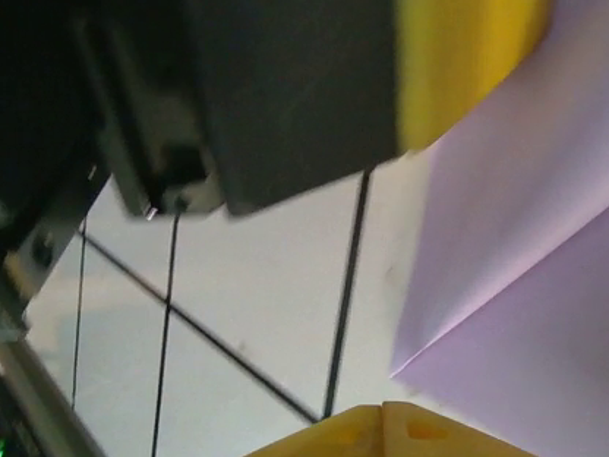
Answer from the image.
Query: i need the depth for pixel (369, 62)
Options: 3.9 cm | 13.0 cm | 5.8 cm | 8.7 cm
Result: 8.7 cm
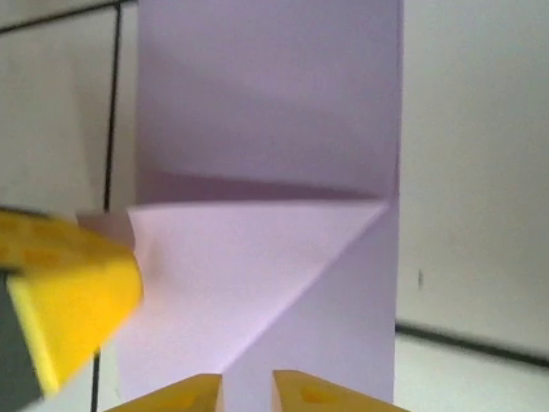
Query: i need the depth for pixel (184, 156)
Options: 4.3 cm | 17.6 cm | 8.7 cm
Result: 17.6 cm
